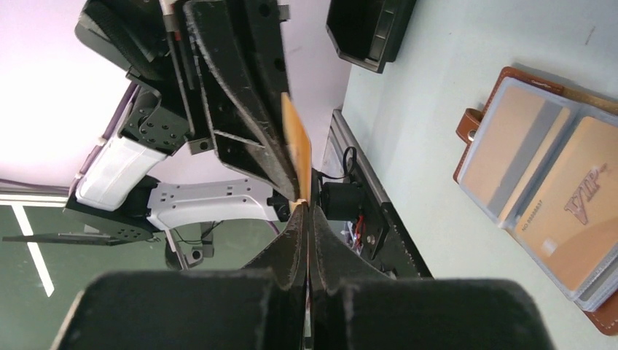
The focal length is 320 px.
| 3D dist the spot at pixel (501,232) to the spot at pixel (374,245) | 22.2 centimeters |
| camera distance difference the spot at pixel (428,106) vs the spot at pixel (501,232) | 11.4 centimeters |
| the spot at pixel (22,50) depth estimate | 58.0 centimeters |
| d(the spot at pixel (359,222), the spot at pixel (96,135)) | 61.1 centimeters |
| Euclidean distance the spot at pixel (428,106) to the spot at pixel (275,74) | 23.0 centimeters |
